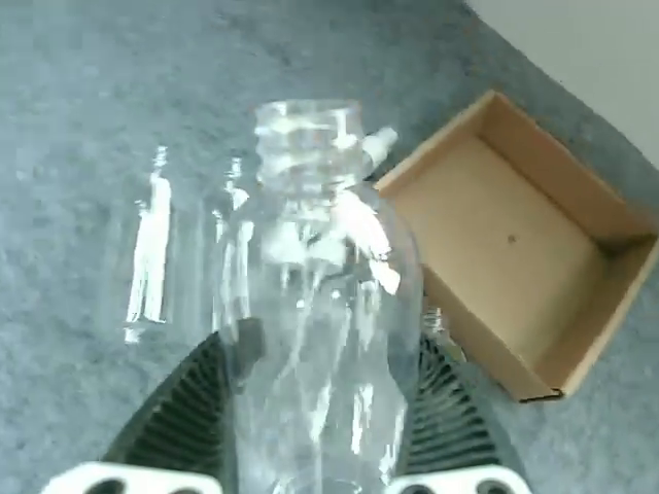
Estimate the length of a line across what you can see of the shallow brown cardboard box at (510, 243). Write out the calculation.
Physical size ≈ 15.6 cm
Endpoints: (413, 153), (611, 337)
Apparent size = sqrt((611 - 413)^2 + (337 - 153)^2) = 270 px
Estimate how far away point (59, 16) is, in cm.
31.4
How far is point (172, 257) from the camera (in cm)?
26.4
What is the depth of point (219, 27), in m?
0.346
